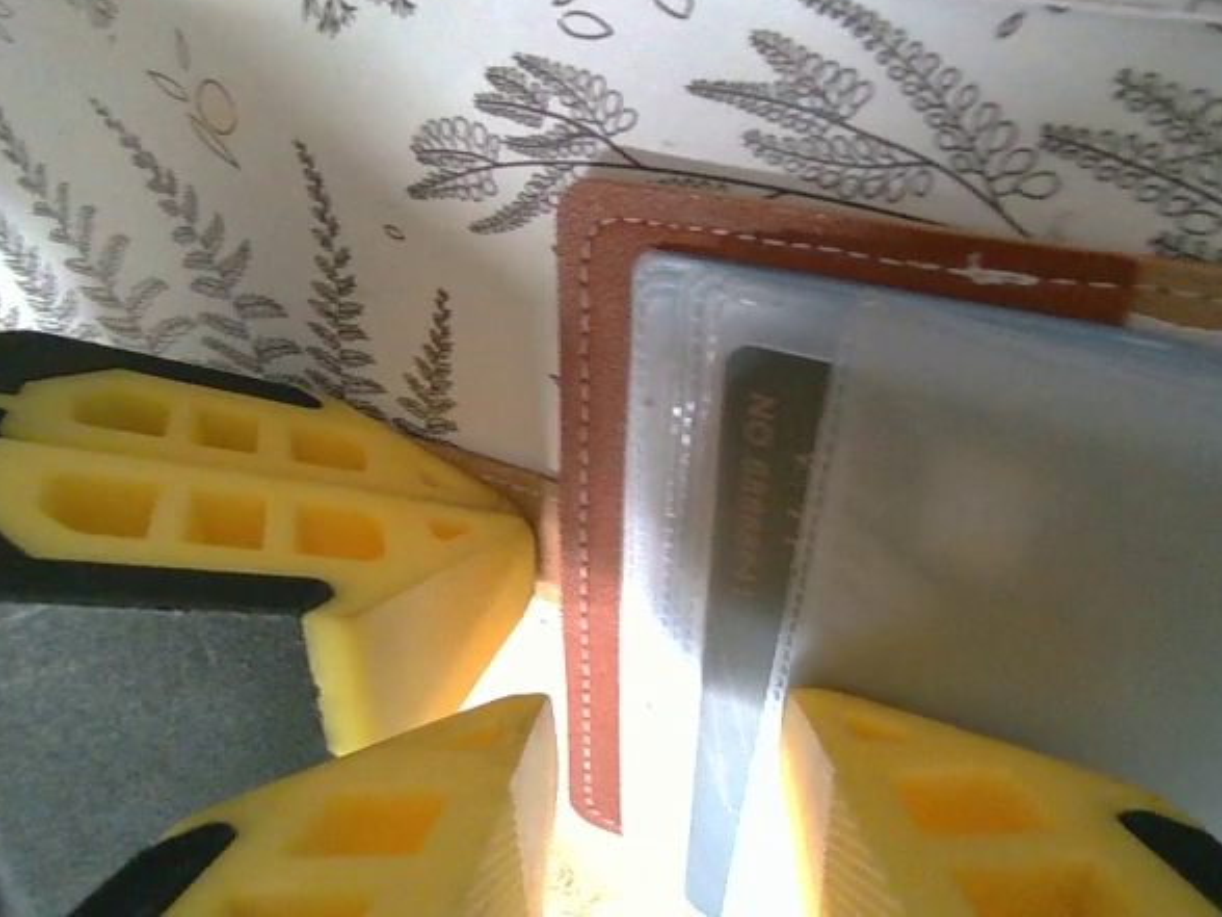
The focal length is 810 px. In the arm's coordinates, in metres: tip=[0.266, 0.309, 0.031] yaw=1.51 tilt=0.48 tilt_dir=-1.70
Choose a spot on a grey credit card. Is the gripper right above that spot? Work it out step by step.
Grey credit card: at (745, 543)
Going straight down, the gripper lands at: (718, 658)
Offset right in the picture ≈ 0.004 m
Offset up in the picture ≈ 0.018 m
Picture right, in the arm's axes = (cos(yaw), sin(yaw)) = (cos(1.51), sin(1.51)) = (0.061, 0.998)
Picture up, in the arm's axes = (-sin(yaw), cos(yaw)) = (-0.998, 0.061)
Move = offset right × picture right + offset up × picture up = 0.004 × (0.061, 0.998) + 0.018 × (-0.998, 0.061) = (-0.018, 0.005) m
Target = tip + move = (0.266, 0.309) + (-0.018, 0.005) = (0.248, 0.314) m
Length of the move = √((-0.018)² + 0.005²) = 0.019 m
Lined up (within 0.02 m)? 0.019 < 0.02, so yes
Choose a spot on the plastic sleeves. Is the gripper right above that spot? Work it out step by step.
Plastic sleeves: at (1031, 543)
Going straight down, the gripper lands at: (718, 658)
Offset right in the picture ≈ 0.033 m
Offset up in the picture ≈ 0.027 m
Picture right, in the arm's axes = (cos(yaw), sin(yaw)) = (cos(1.51), sin(1.51)) = (0.061, 0.998)
Picture up, in the arm's axes = (-sin(yaw), cos(yaw)) = (-0.998, 0.061)
Move = offset right × picture right + offset up × picture up = 0.033 × (0.061, 0.998) + 0.027 × (-0.998, 0.061) = (-0.025, 0.035) m
Target = tip + move = (0.266, 0.309) + (-0.025, 0.035) = (0.241, 0.344) m
Length of the move = √((-0.025)² + 0.035²) = 0.043 m
Lined up (within 0.02 m)? 0.043 ≥ 0.02, so no
